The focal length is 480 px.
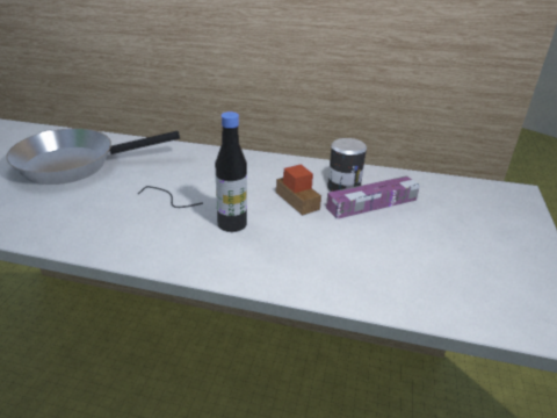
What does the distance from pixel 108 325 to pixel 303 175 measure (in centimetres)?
132.5

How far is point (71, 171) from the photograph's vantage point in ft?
3.43

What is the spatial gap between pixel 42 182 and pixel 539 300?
1.02m

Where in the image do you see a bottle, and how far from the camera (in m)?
(231,178), 0.873 m

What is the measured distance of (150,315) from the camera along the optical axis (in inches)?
78.49

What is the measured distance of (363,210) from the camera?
3.313 feet

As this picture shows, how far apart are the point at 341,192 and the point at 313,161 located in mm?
217

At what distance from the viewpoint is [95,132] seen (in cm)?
121.2

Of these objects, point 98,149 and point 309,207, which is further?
point 98,149

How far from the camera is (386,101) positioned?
1.41 metres

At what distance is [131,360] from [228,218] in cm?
113.4

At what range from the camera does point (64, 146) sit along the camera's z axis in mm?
1219

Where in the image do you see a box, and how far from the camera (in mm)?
(371, 196), 999 mm

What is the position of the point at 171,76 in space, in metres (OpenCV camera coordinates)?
(-0.339, -0.421, 1.506)

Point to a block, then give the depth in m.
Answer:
(299, 199), 0.985 m

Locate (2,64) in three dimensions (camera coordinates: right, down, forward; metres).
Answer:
(-0.957, -0.503, 1.618)

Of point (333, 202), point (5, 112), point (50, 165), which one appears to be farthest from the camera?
point (5, 112)

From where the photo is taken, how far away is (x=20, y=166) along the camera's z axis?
1.11m

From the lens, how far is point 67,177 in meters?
1.06

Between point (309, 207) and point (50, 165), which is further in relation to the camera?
point (50, 165)
